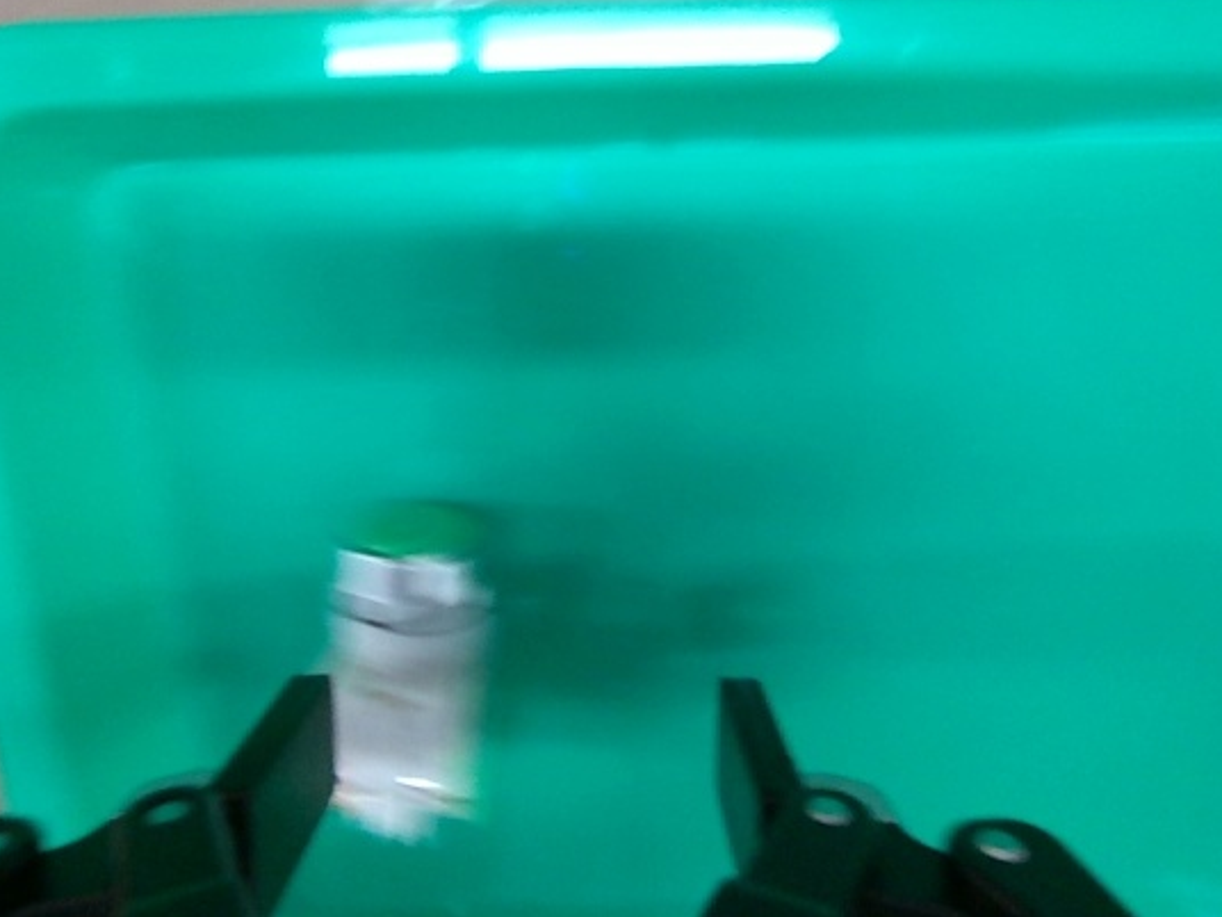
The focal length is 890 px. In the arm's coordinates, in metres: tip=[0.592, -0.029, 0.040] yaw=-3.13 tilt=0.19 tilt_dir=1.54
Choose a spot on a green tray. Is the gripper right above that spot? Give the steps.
Green tray: pixel (760, 74)
Where the gripper would land: (539, 589)
Offset right in the image ≈ 0.043 m
Offset up in the image ≈ 0.114 m
Image right, in the arm's axes = (cos(yaw), sin(yaw)) = (cos(-3.13), sin(-3.13)) = (-1.000, -0.012)
Image up, in the arm's axes = (-sin(yaw), cos(yaw)) = (0.012, -1.000)
Move = offset right × image right + offset up × image up = 0.043 × (-1.000, -0.012) + 0.114 × (0.012, -1.000) = (-0.042, -0.115) m
Goal = tip + move = (0.592, -0.029) + (-0.042, -0.115) = (0.550, -0.144) m
Length of the move = √((-0.042)² + (-0.115)²) = 0.122 m
Lined up (within 0.02 m)? 0.122 ≥ 0.02, so no
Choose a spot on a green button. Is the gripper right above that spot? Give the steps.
Green button: pixel (409, 680)
Where the gripper would land: (539, 589)
Offset right in the image ≈ -0.027 m
Offset up in the image ≈ -0.009 m
Image right, in the arm's axes = (cos(yaw), sin(yaw)) = (cos(-3.13), sin(-3.13)) = (-1.000, -0.012)
Image up, in the arm's axes = (-sin(yaw), cos(yaw)) = (0.012, -1.000)
Move = offset right × image right + offset up × image up = -0.027 × (-1.000, -0.012) + (-0.009) × (0.012, -1.000) = (0.027, 0.009) m
Goal = tip + move = (0.592, -0.029) + (0.027, 0.009) = (0.619, -0.020) m
Length of the move = √(0.027² + 0.009²) = 0.028 m
Lined up (within 0.02 m)? 0.028 ≥ 0.02, so no
